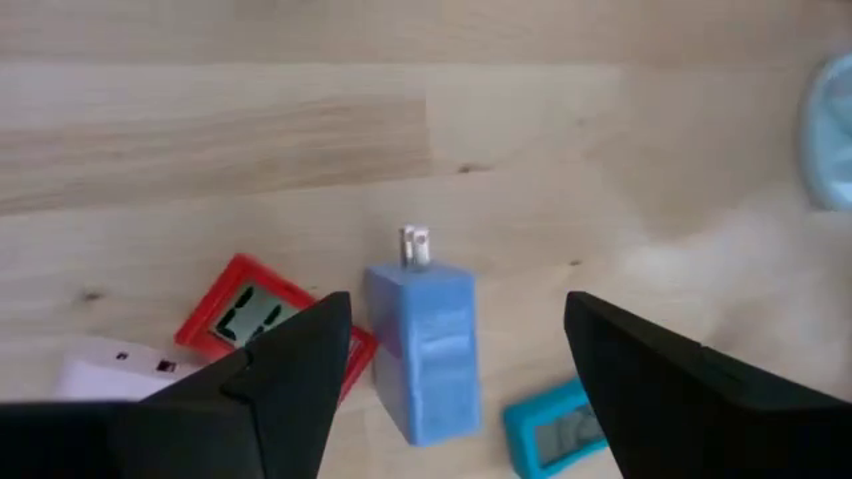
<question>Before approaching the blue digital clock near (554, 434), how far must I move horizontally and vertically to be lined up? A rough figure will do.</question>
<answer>The planar move that aligns the end effector with the blue digital clock near (554, 434) is 5cm to the right and 10cm down.</answer>
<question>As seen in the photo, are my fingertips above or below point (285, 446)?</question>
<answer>The fingertips appear above point (285, 446) in the photo.</answer>
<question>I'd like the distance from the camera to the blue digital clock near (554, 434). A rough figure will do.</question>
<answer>The blue digital clock near (554, 434) has a depth from the camera of 20cm.</answer>
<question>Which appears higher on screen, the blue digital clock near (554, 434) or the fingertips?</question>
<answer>The fingertips are higher in the photo.</answer>
